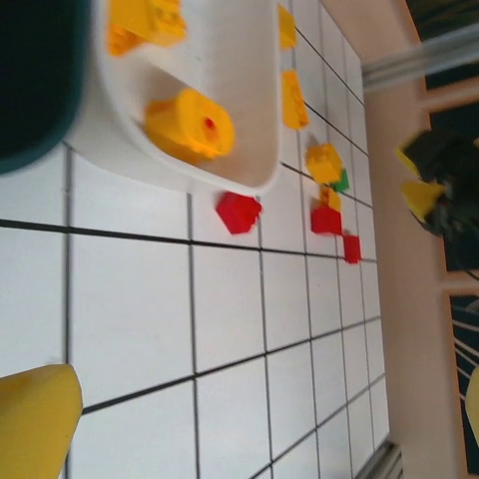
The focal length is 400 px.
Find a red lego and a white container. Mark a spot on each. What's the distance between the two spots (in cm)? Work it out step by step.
Red lego: pixel (239, 212), depth ≈ 33.3 cm
White container: pixel (226, 59), depth ≈ 33.2 cm
Difference across the image ≈ 13.0 cm
Depth difference = 33.3 - 33.2 = 0.1 cm
Distance = sqrt(difference across the image^2 + depth difference^2) = sqrt(13.0^2 + 0.1^2) = 13.0 cm
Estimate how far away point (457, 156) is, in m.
0.42
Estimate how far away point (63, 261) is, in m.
0.21
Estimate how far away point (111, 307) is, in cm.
23.7
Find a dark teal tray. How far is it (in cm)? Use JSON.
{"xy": [17, 60], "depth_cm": 17.7}
